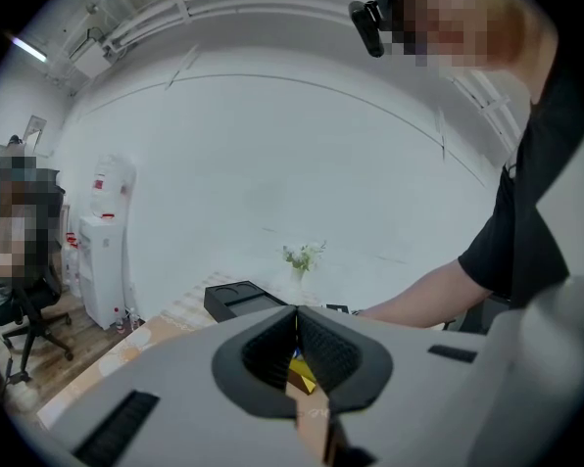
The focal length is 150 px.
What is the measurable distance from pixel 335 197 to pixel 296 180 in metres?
0.252

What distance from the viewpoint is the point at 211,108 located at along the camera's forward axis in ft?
2.552

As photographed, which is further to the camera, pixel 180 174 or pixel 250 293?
pixel 180 174

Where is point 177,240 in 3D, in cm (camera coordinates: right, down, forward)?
(-74.1, 4.4, 82.1)

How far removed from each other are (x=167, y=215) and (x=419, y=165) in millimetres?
1848

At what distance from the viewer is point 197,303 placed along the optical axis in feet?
1.517

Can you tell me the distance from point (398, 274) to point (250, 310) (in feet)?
3.290

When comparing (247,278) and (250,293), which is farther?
(247,278)

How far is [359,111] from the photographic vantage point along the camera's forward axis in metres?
0.822

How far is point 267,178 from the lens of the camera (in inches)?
32.53

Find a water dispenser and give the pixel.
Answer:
(103,240)

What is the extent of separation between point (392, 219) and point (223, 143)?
1.197 meters

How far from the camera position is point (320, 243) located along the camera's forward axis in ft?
2.821

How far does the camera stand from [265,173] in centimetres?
82.4

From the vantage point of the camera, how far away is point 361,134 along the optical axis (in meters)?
0.832

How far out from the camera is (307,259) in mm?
537

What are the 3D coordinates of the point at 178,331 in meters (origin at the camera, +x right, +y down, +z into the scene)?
(-0.315, 0.273, 0.306)
